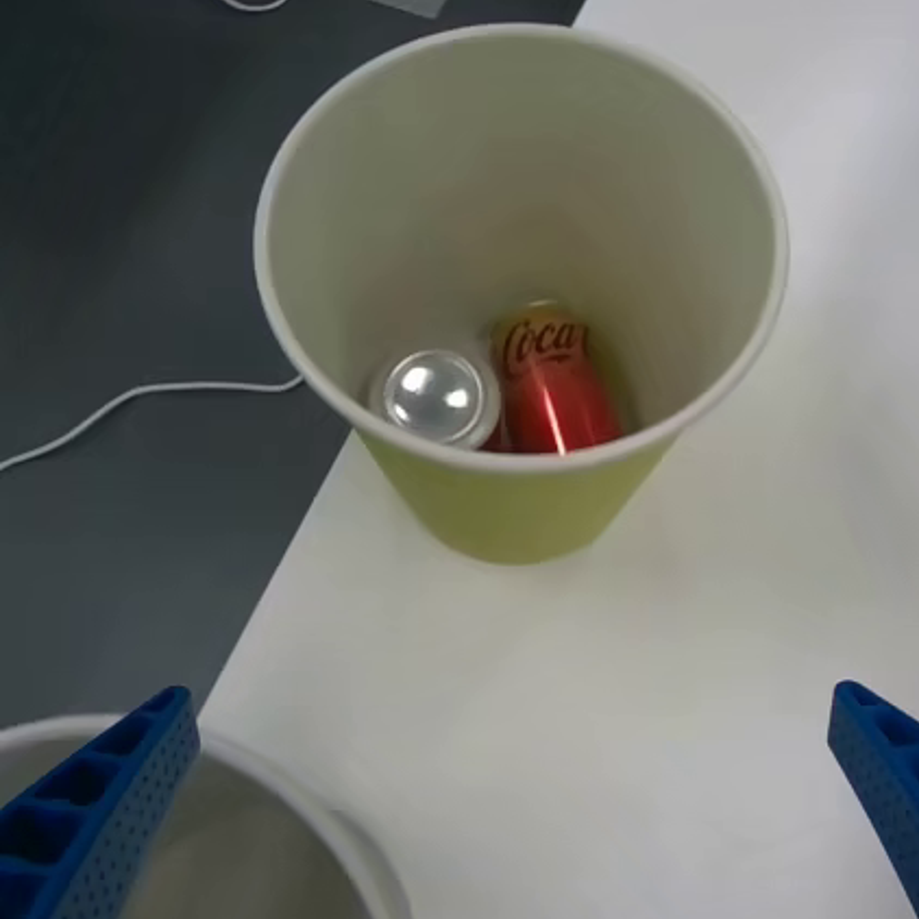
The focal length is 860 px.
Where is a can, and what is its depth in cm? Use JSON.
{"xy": [549, 386], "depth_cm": 48.7}
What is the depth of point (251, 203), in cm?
154.4
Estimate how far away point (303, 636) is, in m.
0.512
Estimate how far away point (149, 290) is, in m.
1.470
